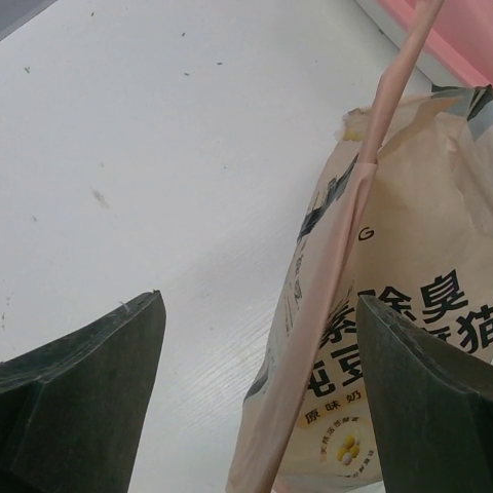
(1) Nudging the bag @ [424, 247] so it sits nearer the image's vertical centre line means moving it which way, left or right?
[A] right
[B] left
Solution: [B] left
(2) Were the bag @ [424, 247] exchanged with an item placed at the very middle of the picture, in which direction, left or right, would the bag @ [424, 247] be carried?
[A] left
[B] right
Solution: [A] left
